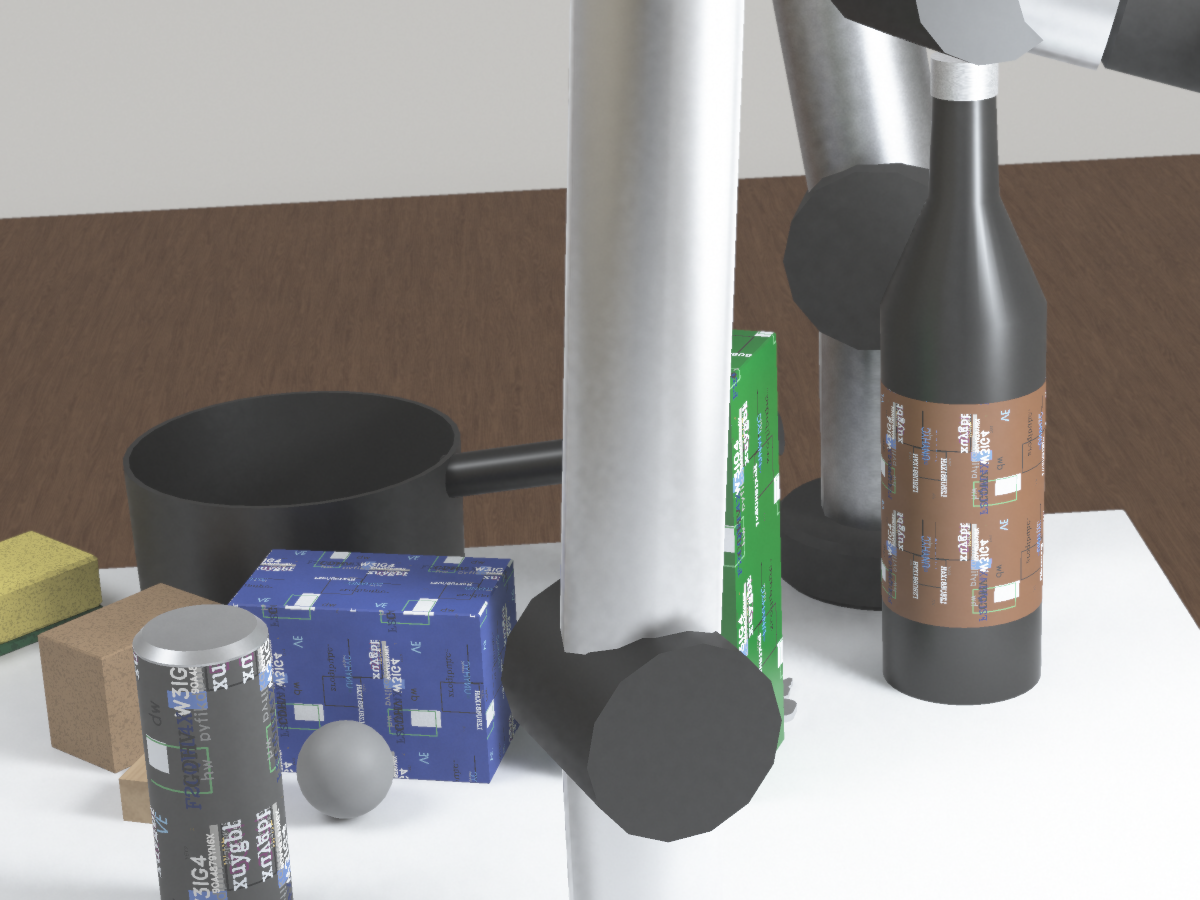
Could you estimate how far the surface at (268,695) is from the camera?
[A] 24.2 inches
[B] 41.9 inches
B

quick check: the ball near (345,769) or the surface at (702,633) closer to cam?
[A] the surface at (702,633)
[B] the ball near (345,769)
A

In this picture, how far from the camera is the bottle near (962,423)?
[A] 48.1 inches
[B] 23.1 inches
A

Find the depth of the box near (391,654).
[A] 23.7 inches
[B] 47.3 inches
B

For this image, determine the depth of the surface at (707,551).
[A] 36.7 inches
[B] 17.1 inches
A

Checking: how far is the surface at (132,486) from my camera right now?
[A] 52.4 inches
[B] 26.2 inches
A

